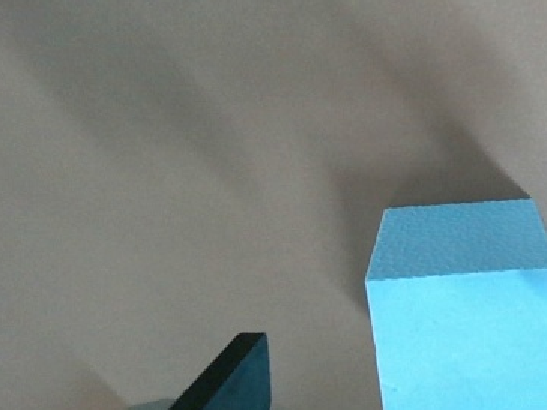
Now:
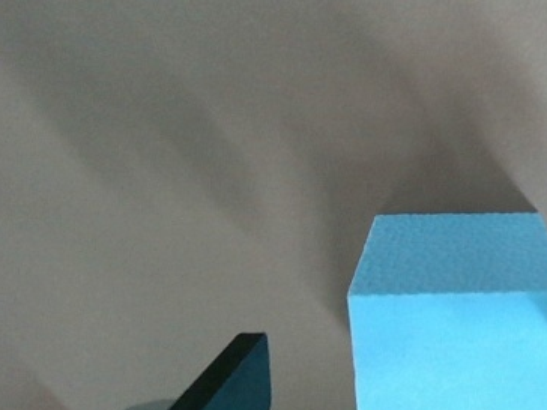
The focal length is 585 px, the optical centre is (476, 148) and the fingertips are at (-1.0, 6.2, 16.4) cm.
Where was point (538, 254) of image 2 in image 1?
[531, 236]
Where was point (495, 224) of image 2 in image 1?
[492, 211]
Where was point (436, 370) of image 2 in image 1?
[446, 341]
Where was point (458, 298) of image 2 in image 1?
[461, 278]
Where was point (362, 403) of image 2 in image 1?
[383, 373]
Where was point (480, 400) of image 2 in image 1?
[486, 365]
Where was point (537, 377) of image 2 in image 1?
[534, 344]
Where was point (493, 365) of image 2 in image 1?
[495, 335]
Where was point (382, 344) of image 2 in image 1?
[398, 321]
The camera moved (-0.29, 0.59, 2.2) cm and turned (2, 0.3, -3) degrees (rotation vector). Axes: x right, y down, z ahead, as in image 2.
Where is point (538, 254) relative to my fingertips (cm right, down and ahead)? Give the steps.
Same point in image 1: (531, 236)
Lens distortion: small
With the camera's turn undone = (531, 236) rotated by (-2, -0.3, 3) degrees = (523, 260)
Shift in x = 523 - 538 = -15 px
Pixels from centre = 523 - 476 = 47 px
Depth = (focal length * move right - pixels from centre * move ahead) / shift = (585 * (-0.29) - 47 * 2.2) / (-15) = (-169.65 - 103.4) / (-15) = -273.05 / (-15) = 18.2 cm
Right of the camera = (x - centre x) * depth / focal length = (538 - 476) * 18.2 / 585 = 1.9 cm
Down from the camera = (y - centre y) * depth / focal length = (254 - 148) * 18.2 / 585 = 3.3 cm
Offset = (right, down, depth) - fingertips = (1.9, 3.3, 18.2) - (-1.0, 6.2, 16.4) = (2.9, -2.9, 1.8) cm
Between the fingers? no
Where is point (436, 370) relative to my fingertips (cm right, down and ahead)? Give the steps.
Same point in image 1: (446, 341)
Lens distortion: small
With the camera's turn undone = (446, 341) rotated by (-2, -0.3, 3) degrees = (432, 362)
Shift in y = 362 - 370 = -8 px, too small to triangulate
Depth ~ 16.0 cm
Right of the camera = (x - centre x) * depth / focal length = (436 - 476) * 16.0 / 585 = -1.1 cm
Down from the camera = (y - centre y) * depth / focal length = (370 - 148) * 16.0 / 585 = 6.1 cm
Offset = (right, down, depth) - fingertips = (-1.1, 6.1, 16.0) - (-1.0, 6.2, 16.4) = (-0.1, -0.1, -0.4) cm
Between the fingers? yes
